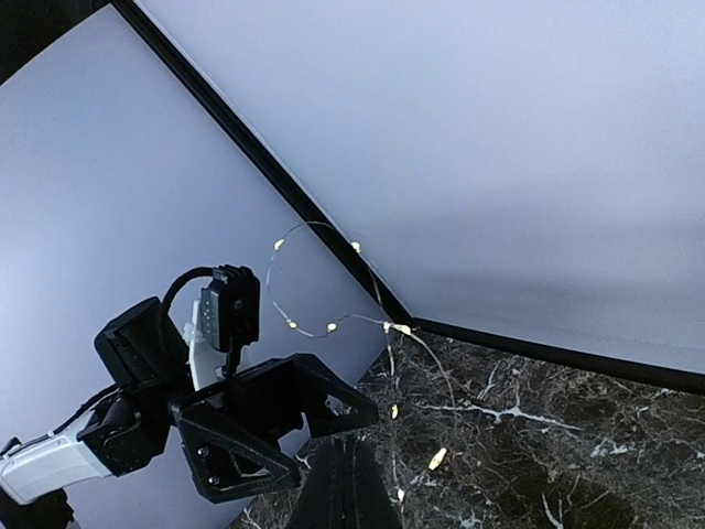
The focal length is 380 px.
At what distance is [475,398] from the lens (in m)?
0.509

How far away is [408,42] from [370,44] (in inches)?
1.89

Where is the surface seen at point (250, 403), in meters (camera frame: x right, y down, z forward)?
(-0.063, 0.095, 0.241)

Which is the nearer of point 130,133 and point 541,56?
point 541,56

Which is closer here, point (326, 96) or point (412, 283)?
point (326, 96)

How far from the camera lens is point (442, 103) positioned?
33.6 centimetres

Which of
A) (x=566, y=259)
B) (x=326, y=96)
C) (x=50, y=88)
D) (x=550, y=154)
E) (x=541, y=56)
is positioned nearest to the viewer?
(x=541, y=56)

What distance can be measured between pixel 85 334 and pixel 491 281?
2.221 feet

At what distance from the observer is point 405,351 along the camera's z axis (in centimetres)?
71.3

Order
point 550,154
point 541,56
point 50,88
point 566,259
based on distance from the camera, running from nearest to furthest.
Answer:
point 541,56 → point 550,154 → point 566,259 → point 50,88

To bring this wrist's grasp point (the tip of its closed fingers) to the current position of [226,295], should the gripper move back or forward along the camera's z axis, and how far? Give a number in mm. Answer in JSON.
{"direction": "forward", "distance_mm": 134}

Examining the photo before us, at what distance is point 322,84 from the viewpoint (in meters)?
0.434

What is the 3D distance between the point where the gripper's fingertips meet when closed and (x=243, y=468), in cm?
15.1

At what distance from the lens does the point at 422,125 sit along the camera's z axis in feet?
1.244

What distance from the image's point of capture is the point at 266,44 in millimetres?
440

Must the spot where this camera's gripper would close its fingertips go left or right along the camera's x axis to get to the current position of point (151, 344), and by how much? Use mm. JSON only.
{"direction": "left", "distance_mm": 153}

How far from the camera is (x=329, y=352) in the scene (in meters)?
0.774

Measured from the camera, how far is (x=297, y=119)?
1.771 ft

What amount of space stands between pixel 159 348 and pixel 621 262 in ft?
1.419

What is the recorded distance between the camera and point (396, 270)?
2.302 ft

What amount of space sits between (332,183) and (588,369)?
0.484 metres

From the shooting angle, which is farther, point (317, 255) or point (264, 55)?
point (317, 255)

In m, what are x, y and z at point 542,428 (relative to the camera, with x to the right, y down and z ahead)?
(0.249, 0.202, 0.395)

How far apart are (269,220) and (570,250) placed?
531 millimetres

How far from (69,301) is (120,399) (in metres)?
0.402

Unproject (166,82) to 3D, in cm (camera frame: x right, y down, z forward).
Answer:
(-33.6, -35.1, 61.1)

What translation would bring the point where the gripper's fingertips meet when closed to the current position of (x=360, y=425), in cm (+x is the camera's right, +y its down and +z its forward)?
(1.2, 5.3, 13.7)
